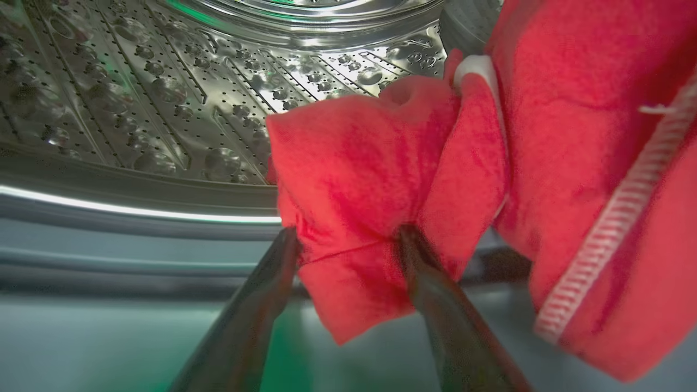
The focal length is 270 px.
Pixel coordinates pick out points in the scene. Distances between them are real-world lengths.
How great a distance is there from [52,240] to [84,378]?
0.173 feet

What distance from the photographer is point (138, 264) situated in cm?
10.5

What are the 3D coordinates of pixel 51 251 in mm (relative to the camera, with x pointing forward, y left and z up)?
(96, 114, -23)

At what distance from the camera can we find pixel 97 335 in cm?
9.2

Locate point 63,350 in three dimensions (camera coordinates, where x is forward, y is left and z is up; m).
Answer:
(0.087, 0.100, -0.057)

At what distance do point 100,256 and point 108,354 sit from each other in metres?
0.037

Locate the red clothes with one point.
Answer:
(359, 164)

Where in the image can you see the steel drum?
(163, 98)

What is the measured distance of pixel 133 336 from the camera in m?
0.096

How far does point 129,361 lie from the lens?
0.092 m

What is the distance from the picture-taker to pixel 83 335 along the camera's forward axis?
9.1 centimetres

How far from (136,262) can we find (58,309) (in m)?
0.029

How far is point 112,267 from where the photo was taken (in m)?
0.102

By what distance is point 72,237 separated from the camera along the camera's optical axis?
0.101 metres

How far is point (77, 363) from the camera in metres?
0.087
